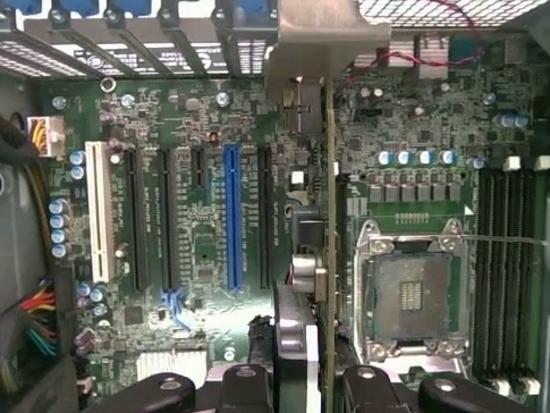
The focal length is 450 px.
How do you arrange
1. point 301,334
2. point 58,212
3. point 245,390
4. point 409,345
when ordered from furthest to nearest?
point 409,345
point 58,212
point 301,334
point 245,390

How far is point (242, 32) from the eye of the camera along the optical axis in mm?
173

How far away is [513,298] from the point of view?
0.299 meters

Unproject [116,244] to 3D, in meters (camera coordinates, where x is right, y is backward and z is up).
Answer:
(-0.100, -0.281, -0.024)

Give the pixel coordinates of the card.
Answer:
[328, 207]

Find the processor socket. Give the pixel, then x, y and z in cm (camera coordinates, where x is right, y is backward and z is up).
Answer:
(413, 287), at (9.1, -29.5, -5.4)

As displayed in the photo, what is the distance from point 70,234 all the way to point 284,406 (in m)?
0.212

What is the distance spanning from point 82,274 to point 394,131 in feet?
0.711

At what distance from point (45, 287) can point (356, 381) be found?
0.716 ft

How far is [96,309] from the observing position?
11.22 inches

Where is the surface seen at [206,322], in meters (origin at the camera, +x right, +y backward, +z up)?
(-0.044, -0.291, -0.076)

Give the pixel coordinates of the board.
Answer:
(197, 207)

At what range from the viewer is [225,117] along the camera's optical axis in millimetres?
278

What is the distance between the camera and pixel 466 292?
29.8 centimetres

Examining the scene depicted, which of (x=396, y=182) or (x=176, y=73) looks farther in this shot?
(x=396, y=182)

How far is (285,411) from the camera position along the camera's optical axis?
11.7 cm

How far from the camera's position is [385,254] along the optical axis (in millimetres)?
289

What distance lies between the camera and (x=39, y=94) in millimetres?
271

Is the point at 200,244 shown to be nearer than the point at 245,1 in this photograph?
No

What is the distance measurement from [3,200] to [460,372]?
293 mm
